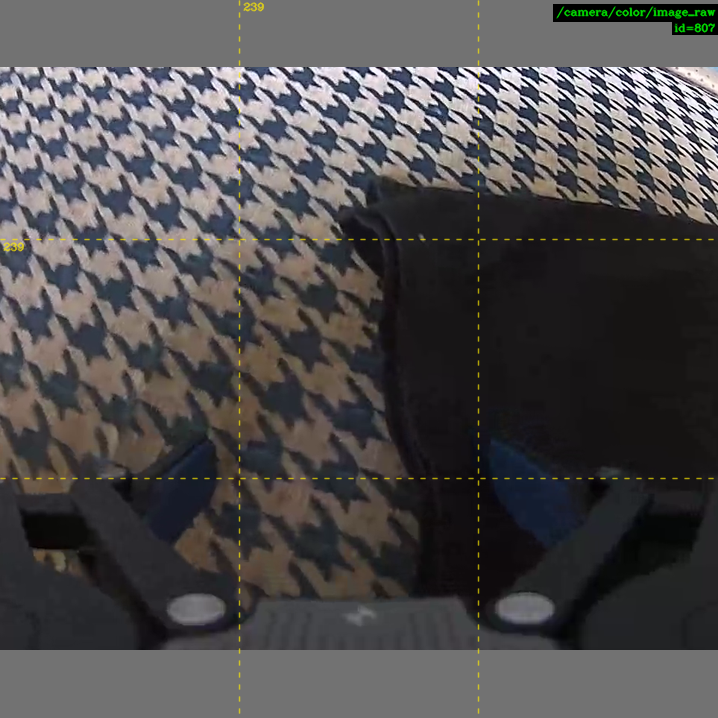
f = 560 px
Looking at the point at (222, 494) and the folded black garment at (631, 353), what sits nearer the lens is the point at (222, 494).
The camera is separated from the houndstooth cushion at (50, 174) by 20.7 centimeters.
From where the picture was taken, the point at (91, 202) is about 20.3 centimeters away.
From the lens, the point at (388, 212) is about 20.6 centimeters away.
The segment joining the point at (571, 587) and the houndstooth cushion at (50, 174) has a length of 24.2 centimeters.
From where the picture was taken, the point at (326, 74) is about 26.3 centimeters away.
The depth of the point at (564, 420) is 18.2 centimeters.
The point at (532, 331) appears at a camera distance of 19.8 centimeters.
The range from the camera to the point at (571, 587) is 6.3 centimeters.
